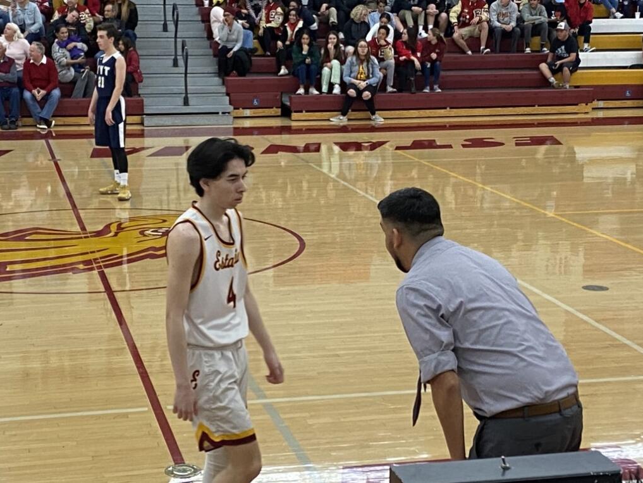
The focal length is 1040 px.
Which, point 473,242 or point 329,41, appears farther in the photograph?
point 329,41

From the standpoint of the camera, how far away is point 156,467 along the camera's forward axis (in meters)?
4.77

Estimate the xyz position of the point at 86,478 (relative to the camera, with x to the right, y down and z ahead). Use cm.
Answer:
(-106, 106, 467)

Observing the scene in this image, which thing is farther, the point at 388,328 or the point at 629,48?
the point at 629,48

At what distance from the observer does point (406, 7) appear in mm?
21365

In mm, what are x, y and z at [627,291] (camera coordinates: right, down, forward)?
(2323, 379, 7910)

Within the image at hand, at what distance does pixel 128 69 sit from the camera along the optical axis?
18.9 metres

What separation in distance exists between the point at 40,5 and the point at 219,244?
1818 centimetres

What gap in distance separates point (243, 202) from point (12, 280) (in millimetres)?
3520

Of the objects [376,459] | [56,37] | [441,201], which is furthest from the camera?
[56,37]

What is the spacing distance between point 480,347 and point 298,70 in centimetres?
1665

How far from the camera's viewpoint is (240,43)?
1995 centimetres

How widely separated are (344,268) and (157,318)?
1.94m

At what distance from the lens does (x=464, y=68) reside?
21213 millimetres

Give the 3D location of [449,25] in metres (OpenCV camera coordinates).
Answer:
(2.68, -4.54, 21.88)

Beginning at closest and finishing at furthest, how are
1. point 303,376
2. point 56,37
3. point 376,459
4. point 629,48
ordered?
1. point 376,459
2. point 303,376
3. point 56,37
4. point 629,48

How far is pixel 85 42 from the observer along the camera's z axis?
19.1m

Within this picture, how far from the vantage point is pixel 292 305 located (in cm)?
757

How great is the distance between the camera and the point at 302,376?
608 cm

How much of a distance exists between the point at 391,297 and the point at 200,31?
50.3 feet

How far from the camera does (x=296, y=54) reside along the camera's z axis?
63.5 ft

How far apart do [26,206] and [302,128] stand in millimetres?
7577
